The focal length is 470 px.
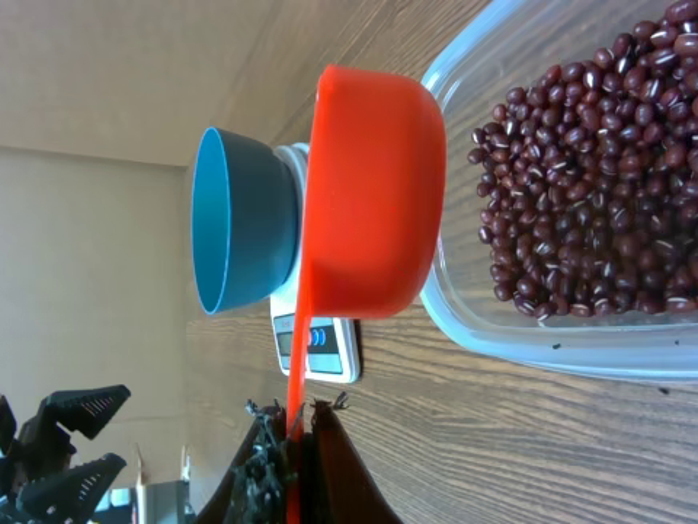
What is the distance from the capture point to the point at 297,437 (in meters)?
0.077

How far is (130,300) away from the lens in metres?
1.098

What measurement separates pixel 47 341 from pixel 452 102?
111.5 cm

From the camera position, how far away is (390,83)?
9.7 cm

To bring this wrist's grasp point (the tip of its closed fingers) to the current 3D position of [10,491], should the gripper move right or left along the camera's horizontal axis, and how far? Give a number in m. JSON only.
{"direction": "left", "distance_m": 0.288}

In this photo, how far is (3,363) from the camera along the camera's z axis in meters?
0.962

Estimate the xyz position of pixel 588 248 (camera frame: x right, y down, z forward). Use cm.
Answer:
(8.3, -0.5, 17.1)

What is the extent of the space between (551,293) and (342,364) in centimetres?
22.6

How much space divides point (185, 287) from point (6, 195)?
0.437m

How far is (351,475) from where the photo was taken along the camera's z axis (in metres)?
0.066

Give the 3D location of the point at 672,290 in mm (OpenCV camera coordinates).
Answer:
(96, 8, 148)

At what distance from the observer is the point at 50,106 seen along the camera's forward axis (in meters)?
0.786

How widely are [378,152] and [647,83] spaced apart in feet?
0.386

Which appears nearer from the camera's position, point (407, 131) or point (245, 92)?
point (407, 131)

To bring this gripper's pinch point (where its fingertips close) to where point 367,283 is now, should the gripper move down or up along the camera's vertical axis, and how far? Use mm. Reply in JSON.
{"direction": "up", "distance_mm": 30}

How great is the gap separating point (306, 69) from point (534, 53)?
14.05 inches

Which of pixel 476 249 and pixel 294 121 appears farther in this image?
pixel 294 121

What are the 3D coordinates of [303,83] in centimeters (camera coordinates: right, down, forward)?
(-4.9, -18.7, 49.3)

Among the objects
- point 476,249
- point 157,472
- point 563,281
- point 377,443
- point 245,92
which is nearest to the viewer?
point 563,281

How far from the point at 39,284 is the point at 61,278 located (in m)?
0.046

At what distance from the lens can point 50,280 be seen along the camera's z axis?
1.014 m

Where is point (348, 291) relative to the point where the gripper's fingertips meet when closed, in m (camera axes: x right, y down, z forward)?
(0.008, -0.028, 0.001)

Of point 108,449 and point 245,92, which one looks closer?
point 245,92

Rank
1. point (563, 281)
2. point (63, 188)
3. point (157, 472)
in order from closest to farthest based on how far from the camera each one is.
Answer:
point (563, 281), point (63, 188), point (157, 472)

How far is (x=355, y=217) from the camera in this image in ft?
0.303

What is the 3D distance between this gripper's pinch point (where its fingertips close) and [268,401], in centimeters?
51.3

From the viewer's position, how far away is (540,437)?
0.761ft
